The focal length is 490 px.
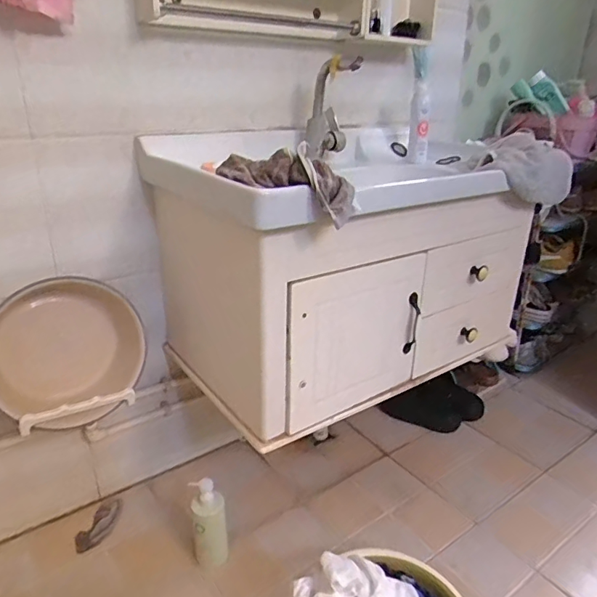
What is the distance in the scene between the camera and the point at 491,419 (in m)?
1.593

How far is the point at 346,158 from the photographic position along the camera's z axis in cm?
134.0

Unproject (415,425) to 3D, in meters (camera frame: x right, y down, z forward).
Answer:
(0.377, 0.410, 1.578)

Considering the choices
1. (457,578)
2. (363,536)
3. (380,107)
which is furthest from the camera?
(380,107)

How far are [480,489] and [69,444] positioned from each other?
3.786ft

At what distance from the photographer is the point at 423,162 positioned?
1.280 metres

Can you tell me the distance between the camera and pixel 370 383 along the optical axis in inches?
39.83

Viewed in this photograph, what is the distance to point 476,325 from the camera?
1246mm

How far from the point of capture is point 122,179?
102.2 cm

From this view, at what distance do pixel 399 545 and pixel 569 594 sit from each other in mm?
362

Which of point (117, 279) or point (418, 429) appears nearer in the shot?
point (117, 279)

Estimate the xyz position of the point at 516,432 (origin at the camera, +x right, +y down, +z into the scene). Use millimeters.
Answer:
(691, 424, 1554)

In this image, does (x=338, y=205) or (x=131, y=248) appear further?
(x=131, y=248)

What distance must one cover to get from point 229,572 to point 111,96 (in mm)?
1011

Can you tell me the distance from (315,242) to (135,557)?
2.801 ft

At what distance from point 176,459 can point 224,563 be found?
326mm

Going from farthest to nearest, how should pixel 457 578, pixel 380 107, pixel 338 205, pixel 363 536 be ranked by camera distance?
pixel 380 107 > pixel 363 536 > pixel 457 578 > pixel 338 205

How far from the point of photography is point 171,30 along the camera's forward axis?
3.117 feet

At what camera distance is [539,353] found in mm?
1906

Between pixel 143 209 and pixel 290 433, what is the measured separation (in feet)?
1.883

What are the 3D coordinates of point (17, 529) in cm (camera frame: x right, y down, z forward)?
(-63.9, 52.5, 111.7)

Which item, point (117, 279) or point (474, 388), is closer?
point (117, 279)

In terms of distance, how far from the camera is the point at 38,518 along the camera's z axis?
115.0 cm
